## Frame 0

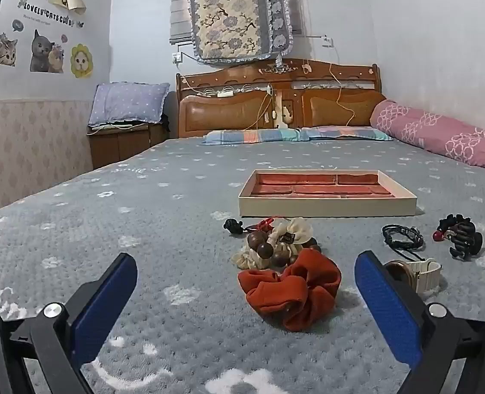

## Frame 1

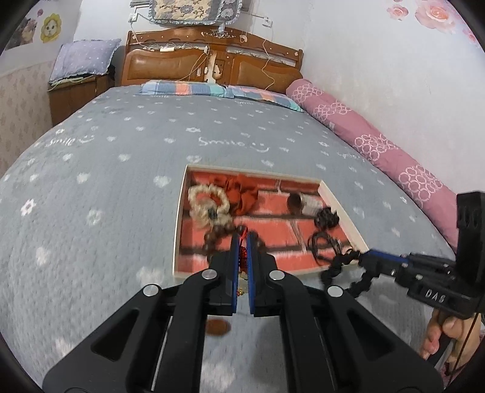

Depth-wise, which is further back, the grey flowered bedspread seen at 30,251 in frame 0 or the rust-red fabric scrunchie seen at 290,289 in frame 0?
the grey flowered bedspread
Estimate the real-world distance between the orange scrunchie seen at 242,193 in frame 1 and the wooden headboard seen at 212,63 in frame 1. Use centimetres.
approximately 157.9 cm
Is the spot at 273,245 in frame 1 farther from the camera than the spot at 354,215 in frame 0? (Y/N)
N
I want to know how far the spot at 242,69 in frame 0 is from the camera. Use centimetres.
approximately 205.2 cm
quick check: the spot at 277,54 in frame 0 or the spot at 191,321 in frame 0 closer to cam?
the spot at 191,321 in frame 0
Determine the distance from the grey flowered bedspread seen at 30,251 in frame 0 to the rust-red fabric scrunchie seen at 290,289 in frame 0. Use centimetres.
approximately 37.9 cm
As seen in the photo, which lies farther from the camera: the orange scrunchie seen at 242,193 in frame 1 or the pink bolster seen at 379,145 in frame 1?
the pink bolster
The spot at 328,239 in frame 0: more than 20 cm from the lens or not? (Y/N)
Y
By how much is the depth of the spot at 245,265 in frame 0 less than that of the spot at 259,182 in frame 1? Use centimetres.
10.5 cm
